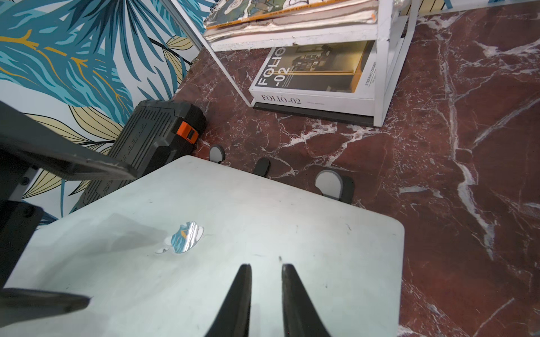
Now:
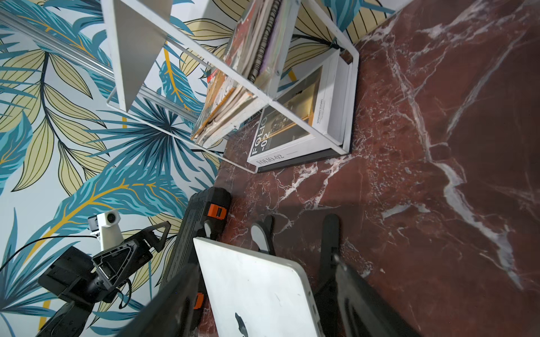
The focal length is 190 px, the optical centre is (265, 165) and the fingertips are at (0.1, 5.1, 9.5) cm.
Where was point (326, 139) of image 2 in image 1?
[370, 106]
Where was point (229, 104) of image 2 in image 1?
[322, 11]
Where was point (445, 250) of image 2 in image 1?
[447, 227]
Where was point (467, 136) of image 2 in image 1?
[489, 151]
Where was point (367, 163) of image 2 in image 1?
[394, 142]
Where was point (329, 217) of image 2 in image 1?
[344, 178]
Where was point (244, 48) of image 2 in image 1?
out of view
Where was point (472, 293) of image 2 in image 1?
[458, 257]
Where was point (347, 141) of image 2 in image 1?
[382, 116]
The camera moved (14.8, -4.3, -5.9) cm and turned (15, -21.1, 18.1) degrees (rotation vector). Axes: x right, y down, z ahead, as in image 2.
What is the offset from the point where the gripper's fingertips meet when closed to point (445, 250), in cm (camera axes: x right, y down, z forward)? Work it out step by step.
Match in image 1: (447, 227)
Lens distortion: small
Corrected for the turn = (447, 227) rotated by (-15, 21.1, -18.1) degrees = (763, 225)
Shift in x = 763 - 445 = 318 px
Pixels from centre = 763 - 265 = 498 px
Depth = (focal length * move right - pixels from centre * move ahead) / shift = (190 * 14.8 - 498 * (-5.9)) / 318 = (2812 - (-2938.2)) / 318 = 5750.2 / 318 = 18.1 cm
Right of the camera ≈ 17.3 cm
Down from the camera ≈ 7.6 cm
From the fingertips = (right, down, depth) - fingertips = (17.3, 7.6, 18.1) - (0.1, 5.1, 9.5) = (17.2, 2.5, 8.6) cm
Would the fingertips close on that exact spot? no
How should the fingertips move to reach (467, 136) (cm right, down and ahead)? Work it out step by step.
Match in image 1: (489, 151)
Lens distortion: small
Corrected for the turn = (489, 151) rotated by (-15, 21.1, -18.1) degrees = (747, 68)
Shift in x = 747 - 467 = 280 px
Pixels from centre = 747 - 265 = 482 px
Depth = (focal length * move right - pixels from centre * move ahead) / shift = (190 * 14.8 - 482 * (-5.9)) / 280 = (2812 - (-2843.8)) / 280 = 5655.8 / 280 = 20.2 cm
Right of the camera ≈ 21.6 cm
Down from the camera ≈ -2.9 cm
From the fingertips = (right, down, depth) - fingertips = (21.6, -2.9, 20.2) - (0.1, 5.1, 9.5) = (21.5, -8.0, 10.7) cm
Would the fingertips close on that exact spot? no
